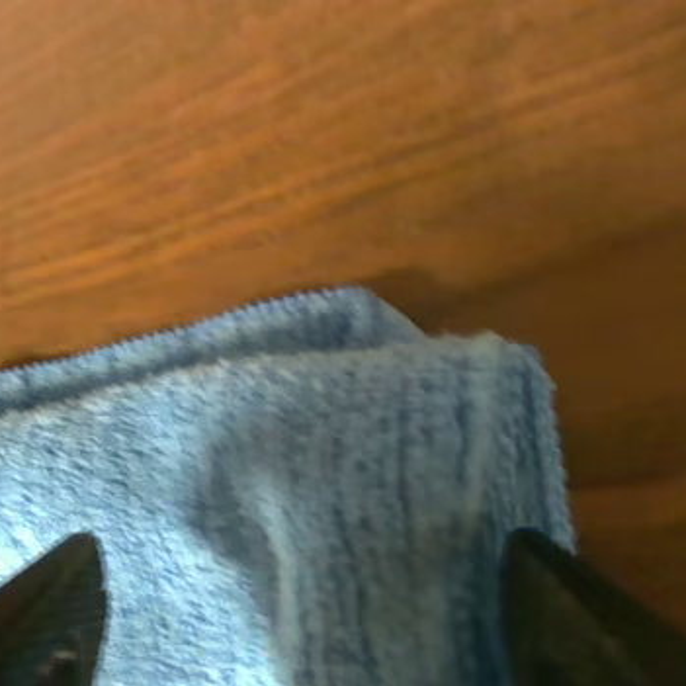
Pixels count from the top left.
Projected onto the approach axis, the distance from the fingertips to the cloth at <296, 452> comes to 17 millimetres.
